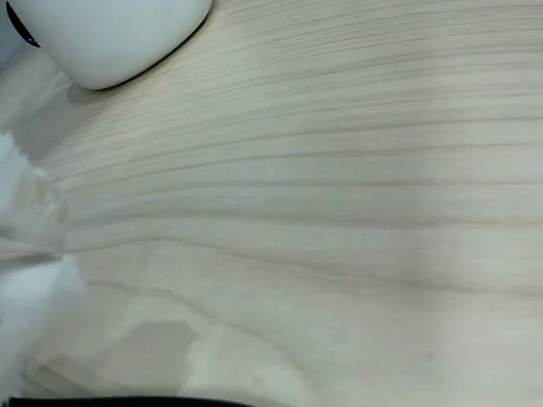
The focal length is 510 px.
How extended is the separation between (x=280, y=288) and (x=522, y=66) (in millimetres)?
78

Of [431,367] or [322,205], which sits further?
[322,205]

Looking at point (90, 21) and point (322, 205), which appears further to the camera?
point (90, 21)

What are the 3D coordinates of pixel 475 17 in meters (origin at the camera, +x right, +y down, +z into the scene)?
(0.052, -0.057, 0.126)

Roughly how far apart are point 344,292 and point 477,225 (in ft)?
0.090

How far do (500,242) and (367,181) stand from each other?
0.109ft

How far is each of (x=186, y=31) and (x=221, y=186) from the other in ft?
0.317

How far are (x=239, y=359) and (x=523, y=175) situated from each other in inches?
2.58

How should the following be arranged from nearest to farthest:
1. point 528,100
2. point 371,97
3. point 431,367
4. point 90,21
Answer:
point 431,367 → point 528,100 → point 371,97 → point 90,21

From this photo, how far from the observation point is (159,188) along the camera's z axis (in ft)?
0.451

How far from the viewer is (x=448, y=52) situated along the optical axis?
121mm

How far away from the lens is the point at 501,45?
11.5cm

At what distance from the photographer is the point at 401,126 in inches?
4.40

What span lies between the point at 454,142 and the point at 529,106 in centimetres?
2.0

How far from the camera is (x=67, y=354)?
113mm

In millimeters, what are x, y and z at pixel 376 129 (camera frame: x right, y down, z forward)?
(19, -20, 115)

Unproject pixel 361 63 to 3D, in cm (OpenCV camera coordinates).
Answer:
(1.9, -4.2, 13.4)

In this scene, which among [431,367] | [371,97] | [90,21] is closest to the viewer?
[431,367]

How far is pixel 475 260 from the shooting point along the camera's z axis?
0.084 metres

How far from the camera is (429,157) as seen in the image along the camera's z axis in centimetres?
10.3

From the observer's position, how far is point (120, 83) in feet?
0.662

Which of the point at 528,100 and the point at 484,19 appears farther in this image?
the point at 484,19

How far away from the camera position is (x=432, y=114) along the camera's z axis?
110 mm
